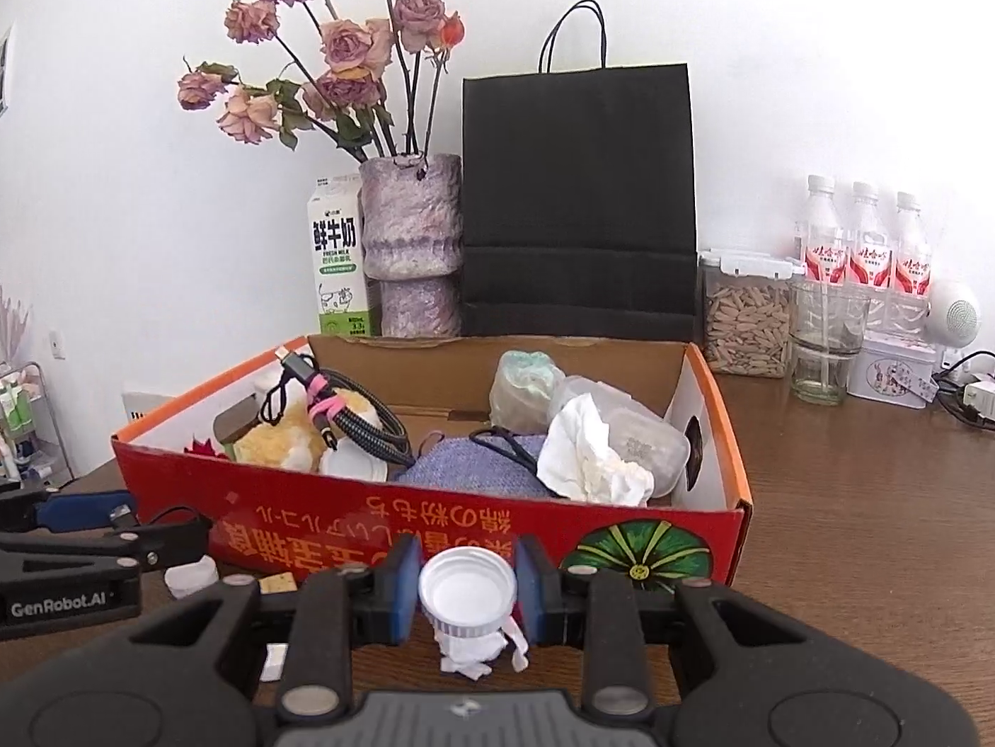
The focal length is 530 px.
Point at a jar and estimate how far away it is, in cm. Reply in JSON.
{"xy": [747, 285], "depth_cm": 47.5}
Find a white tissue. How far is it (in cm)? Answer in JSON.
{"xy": [578, 464], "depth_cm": 23.4}
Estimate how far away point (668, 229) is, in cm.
47.7
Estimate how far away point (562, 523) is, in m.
0.189
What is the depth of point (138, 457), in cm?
25.4
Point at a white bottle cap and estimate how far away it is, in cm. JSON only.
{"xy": [468, 589], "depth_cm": 12.6}
